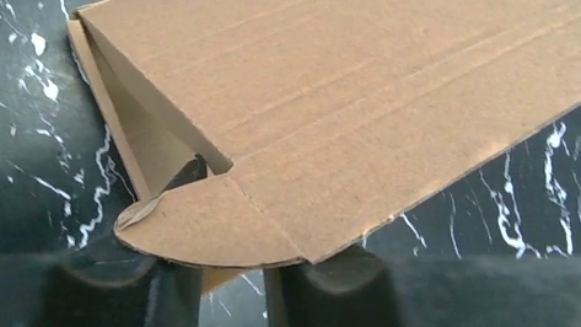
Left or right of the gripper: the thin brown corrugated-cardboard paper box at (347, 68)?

right

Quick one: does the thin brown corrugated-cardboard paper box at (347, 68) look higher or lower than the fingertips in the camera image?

higher

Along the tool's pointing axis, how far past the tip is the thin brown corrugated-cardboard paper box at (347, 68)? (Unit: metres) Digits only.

0.013

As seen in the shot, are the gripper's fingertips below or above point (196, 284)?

above

